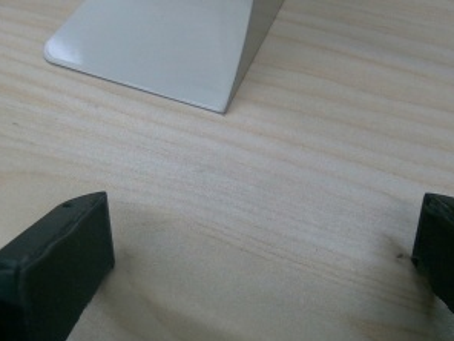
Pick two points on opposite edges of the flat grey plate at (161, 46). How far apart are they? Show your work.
Physical span ≈ 8.9 cm
Edges: (45, 56), (255, 56)
Span in the image = 255 - 45 = 210 px
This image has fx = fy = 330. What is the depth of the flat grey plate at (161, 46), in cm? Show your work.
Depth = focal length * physical span / span in the image = 330 * 8.9 / 210 = 14.0 cm
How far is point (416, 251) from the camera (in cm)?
9.7
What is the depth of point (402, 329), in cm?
9.2
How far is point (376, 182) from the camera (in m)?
0.11
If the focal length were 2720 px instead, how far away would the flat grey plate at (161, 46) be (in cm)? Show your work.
Depth = focal length * physical span / span in the image = 2720 * 8.9 / 210 = 115.3 cm
